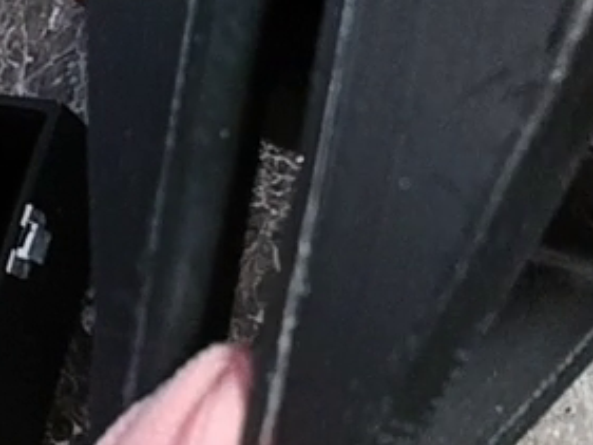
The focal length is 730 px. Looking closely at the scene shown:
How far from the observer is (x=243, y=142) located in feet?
0.210

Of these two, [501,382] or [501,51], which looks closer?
[501,51]

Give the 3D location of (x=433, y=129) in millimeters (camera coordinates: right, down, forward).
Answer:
(9, -6, 47)

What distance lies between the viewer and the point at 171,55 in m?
0.061

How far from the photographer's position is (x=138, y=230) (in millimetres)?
62

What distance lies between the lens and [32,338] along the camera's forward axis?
1.026ft

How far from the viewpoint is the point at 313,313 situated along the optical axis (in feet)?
0.172

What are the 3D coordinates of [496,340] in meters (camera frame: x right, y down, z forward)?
(0.023, 0.013, 0.079)

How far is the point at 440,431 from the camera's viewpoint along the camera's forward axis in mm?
74

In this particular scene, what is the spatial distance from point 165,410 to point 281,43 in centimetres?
3.5

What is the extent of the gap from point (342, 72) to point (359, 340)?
0.062ft

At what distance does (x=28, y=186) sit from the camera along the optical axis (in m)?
0.293

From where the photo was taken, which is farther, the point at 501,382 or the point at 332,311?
the point at 501,382

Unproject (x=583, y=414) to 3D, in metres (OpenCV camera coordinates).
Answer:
(0.130, 0.085, 0.300)

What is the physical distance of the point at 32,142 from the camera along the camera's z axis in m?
0.325

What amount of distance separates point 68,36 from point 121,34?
376mm

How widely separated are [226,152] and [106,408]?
1.01 inches

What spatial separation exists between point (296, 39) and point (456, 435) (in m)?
0.044

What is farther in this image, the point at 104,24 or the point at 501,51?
the point at 104,24

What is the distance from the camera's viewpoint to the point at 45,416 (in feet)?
1.093
